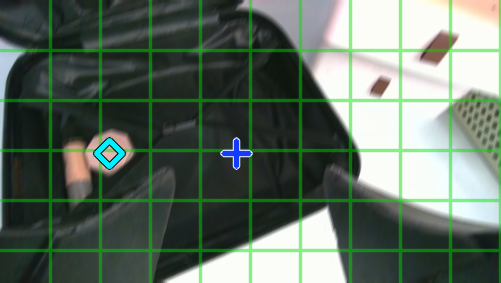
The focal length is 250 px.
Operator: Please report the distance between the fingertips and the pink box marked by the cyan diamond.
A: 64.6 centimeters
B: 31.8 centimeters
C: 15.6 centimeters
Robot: B: 31.8 centimeters
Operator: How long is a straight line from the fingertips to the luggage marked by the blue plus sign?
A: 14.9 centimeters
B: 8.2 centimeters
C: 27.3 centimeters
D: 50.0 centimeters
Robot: C: 27.3 centimeters
